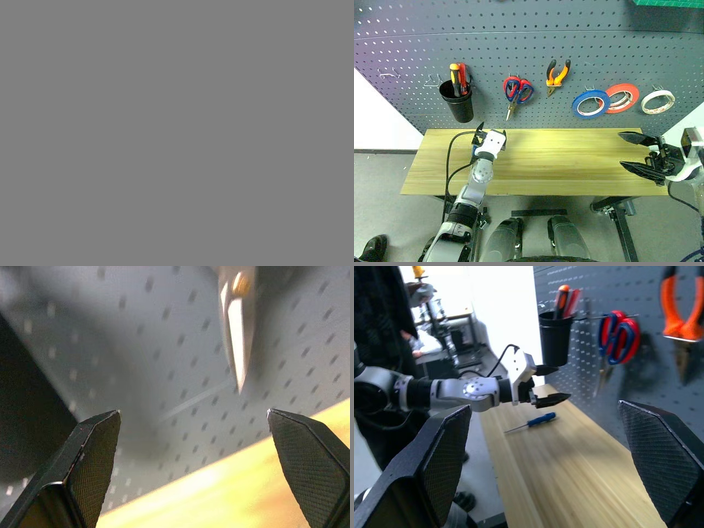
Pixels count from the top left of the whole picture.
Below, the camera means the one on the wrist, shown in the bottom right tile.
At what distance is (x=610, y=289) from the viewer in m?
0.375

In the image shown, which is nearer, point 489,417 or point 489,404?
point 489,404

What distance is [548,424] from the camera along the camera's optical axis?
0.597 m

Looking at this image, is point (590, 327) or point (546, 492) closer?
point (546, 492)

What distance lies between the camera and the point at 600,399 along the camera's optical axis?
20.23 inches

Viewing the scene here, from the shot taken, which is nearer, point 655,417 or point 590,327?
point 655,417

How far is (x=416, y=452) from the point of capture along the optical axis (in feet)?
0.208

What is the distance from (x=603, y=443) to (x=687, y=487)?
0.458 m

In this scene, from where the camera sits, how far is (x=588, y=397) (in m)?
0.573

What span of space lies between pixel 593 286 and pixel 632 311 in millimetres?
112

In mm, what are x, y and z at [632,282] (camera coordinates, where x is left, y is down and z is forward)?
(-162, -176, 328)

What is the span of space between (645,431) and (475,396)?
34.6 centimetres

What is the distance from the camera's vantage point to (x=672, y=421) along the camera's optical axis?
0.071m

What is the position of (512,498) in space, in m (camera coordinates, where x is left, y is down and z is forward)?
(0.026, 0.186, 0.394)

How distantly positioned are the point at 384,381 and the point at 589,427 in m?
0.459

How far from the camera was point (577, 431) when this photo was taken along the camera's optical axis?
0.549 meters

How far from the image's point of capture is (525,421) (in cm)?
62.8
